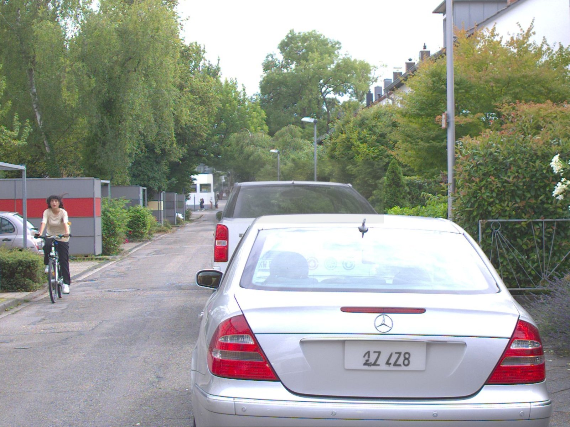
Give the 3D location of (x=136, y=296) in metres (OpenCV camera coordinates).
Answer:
(-2.46, 1.37, 20.29)

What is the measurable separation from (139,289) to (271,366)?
16854 mm

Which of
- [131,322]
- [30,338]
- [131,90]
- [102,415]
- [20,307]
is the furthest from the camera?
[131,90]

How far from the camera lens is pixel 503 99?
19.0 meters

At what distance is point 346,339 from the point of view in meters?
5.44

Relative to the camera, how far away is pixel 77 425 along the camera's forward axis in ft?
27.8

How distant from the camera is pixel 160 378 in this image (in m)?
10.7

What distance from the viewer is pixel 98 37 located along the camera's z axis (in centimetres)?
4771

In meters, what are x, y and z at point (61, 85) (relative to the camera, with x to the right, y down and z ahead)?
(-9.10, -5.16, 49.52)

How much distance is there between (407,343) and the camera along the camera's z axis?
5.47 m

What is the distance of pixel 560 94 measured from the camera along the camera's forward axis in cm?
1887

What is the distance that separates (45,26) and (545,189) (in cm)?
3559

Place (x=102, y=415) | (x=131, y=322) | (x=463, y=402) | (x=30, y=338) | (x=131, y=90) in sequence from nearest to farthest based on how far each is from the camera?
(x=463, y=402) < (x=102, y=415) < (x=30, y=338) < (x=131, y=322) < (x=131, y=90)

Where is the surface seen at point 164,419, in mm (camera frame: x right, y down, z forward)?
(-849, 1440, 8581)

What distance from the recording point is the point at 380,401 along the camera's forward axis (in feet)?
17.9

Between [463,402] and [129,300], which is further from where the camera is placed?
[129,300]

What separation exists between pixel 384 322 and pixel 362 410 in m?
0.40

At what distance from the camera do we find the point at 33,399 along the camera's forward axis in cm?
958

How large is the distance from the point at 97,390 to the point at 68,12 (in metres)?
41.6

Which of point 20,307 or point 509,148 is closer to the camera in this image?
point 509,148

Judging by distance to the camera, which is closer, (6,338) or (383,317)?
(383,317)

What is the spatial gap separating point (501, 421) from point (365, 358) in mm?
658

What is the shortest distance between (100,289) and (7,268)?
277 cm
